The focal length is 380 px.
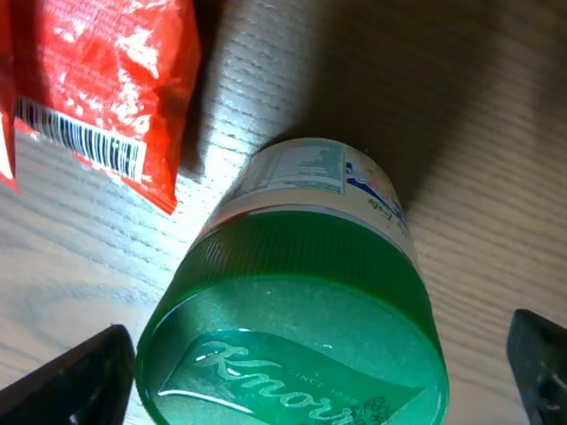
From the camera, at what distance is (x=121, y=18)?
9.8cm

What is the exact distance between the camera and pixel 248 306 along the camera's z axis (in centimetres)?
7.2

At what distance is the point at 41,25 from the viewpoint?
3.97 inches

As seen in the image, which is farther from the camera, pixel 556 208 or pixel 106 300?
pixel 106 300

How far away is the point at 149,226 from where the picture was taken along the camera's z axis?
168 millimetres

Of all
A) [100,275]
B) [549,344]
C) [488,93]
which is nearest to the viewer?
[549,344]

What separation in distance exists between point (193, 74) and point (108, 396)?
0.089 m

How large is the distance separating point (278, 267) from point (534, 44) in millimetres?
112

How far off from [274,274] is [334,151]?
0.065 meters

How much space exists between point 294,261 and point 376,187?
51 millimetres

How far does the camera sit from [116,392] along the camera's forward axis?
3.39 inches

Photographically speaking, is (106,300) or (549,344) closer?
(549,344)

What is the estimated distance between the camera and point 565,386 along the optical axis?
6.7 centimetres

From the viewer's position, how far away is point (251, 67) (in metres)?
0.132

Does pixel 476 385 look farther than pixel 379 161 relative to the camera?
Yes

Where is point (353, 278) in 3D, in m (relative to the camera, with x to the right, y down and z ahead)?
(0.013, 0.012, 0.072)

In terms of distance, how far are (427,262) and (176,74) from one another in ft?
0.388

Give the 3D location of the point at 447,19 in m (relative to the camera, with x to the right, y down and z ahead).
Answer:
(0.052, -0.061, 0.116)

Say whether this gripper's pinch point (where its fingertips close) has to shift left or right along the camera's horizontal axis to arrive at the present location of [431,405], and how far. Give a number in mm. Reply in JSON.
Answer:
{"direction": "right", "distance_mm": 24}

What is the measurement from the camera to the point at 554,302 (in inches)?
6.21

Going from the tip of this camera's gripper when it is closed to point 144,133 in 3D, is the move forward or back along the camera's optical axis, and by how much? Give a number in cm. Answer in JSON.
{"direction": "forward", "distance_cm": 2.2}

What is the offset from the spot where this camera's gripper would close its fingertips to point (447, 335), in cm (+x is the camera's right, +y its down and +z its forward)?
(7.0, 2.3, 7.9)

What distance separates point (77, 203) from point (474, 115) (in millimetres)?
160

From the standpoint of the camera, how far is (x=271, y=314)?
0.072 meters

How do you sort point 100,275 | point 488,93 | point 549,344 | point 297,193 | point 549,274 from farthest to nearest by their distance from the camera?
point 100,275 > point 549,274 > point 488,93 > point 297,193 > point 549,344

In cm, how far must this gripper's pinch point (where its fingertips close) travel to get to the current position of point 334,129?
7.8

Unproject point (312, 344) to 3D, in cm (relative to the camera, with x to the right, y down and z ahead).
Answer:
(0.6, 2.5, 7.3)
